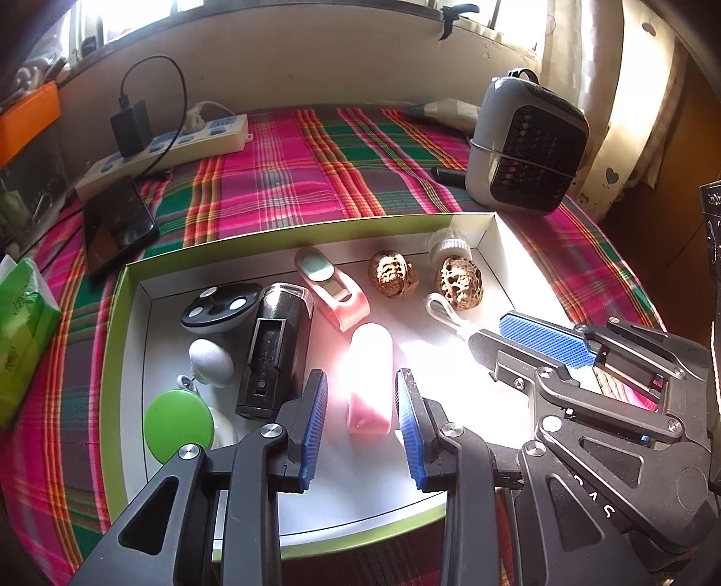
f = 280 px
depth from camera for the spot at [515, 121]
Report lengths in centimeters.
It's about 15.6 cm away.
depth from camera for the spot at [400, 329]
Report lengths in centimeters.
It's about 15.2 cm away.
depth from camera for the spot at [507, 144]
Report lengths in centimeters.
It's about 17.4 cm away.
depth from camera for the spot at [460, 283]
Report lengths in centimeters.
It's about 14.6 cm away.
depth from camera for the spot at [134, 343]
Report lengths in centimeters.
It's about 11.4 cm away.
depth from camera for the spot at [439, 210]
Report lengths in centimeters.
It's about 22.4 cm away.
